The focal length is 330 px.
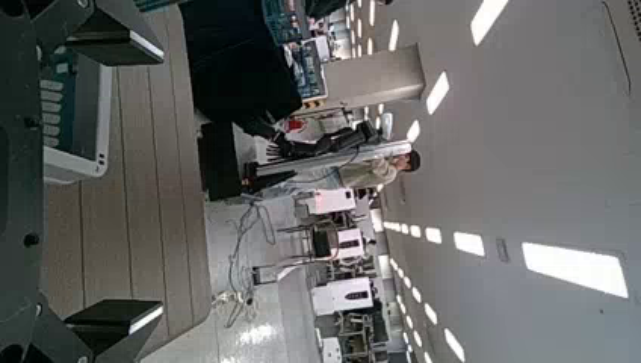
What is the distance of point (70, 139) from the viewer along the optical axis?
0.369 meters

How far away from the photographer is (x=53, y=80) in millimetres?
383

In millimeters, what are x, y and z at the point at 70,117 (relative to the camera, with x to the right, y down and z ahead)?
(-290, -77, 374)

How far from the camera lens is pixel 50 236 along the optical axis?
0.392m

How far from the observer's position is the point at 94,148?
359mm

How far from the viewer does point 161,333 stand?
1.775ft

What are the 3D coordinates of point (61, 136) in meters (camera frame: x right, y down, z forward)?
(-0.298, -0.054, 0.371)

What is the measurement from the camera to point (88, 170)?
13.41 inches

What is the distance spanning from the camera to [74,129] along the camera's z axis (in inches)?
14.55

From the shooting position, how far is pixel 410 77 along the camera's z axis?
16.035 feet

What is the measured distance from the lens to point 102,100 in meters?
0.377
